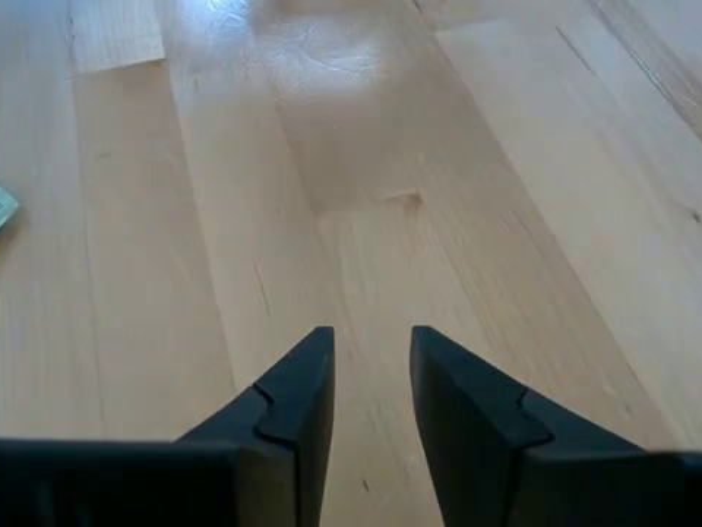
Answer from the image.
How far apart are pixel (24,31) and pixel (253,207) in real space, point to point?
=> It's about 17.3 cm.
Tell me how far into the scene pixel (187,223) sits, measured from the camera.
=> It's 19.7 cm away.
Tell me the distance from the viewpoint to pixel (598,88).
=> It's 25.0 cm away.
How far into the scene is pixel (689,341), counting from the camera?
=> I'd estimate 18.9 cm.
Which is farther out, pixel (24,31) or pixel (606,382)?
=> Pixel (24,31) is more distant.
